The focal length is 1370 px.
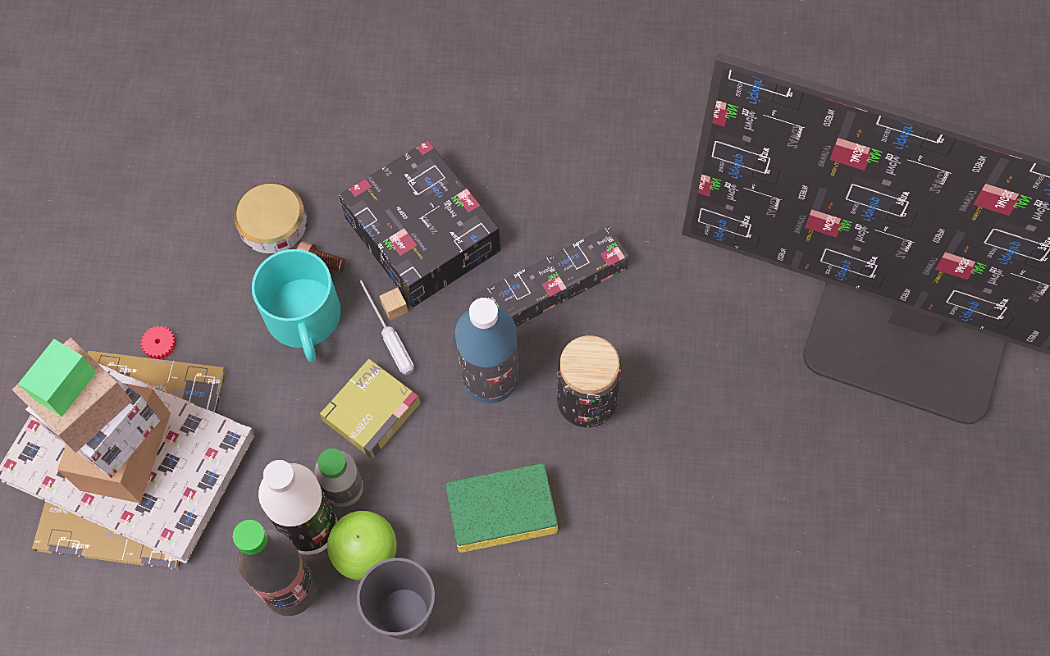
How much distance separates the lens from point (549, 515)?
1.518m

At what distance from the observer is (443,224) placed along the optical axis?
1636mm

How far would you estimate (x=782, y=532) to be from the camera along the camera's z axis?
60.72 inches

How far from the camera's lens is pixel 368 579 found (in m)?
1.450

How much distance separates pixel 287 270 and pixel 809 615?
72.2 centimetres

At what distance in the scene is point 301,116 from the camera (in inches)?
69.71

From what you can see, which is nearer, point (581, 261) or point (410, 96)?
point (581, 261)

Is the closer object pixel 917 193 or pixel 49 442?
pixel 917 193

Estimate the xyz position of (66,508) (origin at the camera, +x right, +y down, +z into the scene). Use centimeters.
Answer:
(-51.7, 20.4, 155.0)

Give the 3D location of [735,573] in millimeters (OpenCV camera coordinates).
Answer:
(233, 273, 1525)

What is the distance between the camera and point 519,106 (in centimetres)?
177.2

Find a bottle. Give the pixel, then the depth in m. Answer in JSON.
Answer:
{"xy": [297, 505], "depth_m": 1.403}

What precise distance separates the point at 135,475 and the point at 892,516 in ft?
2.762

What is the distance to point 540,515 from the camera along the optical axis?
1.518 metres

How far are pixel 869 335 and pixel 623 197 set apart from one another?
1.134 ft

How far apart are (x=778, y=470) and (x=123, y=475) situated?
0.725 meters

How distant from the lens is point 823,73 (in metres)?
1.784

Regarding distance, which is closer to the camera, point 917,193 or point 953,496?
point 917,193
